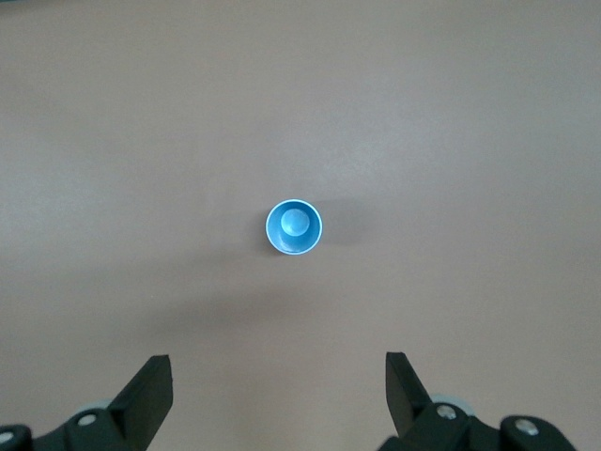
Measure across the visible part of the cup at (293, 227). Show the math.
Actual span ≈ 8.9 cm
Endpoints: (266, 227), (321, 227)
Span in the image = 321 - 266 = 55 px
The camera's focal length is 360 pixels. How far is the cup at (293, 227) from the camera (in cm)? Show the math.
Distance = focal length × actual span / span in the image = 360 × 8.9 / 55 = 58.3 cm
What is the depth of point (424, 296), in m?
0.623
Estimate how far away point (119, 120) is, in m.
0.604
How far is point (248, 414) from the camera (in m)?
0.648
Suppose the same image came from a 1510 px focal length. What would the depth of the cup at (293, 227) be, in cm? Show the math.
Distance = focal length × actual span / span in the image = 1510 × 8.9 / 55 = 244.3 cm
